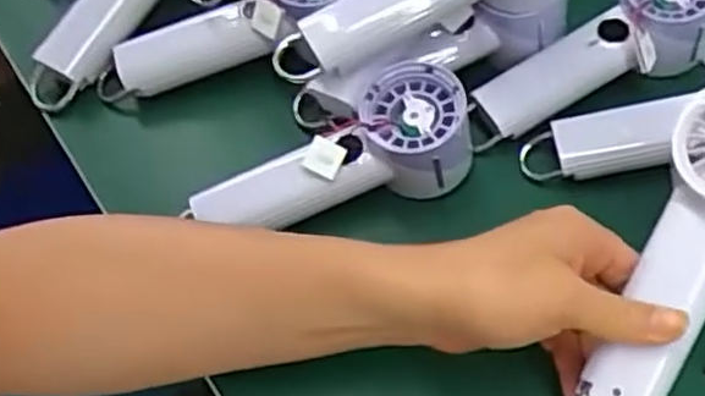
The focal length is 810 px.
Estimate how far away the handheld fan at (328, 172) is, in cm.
50.4
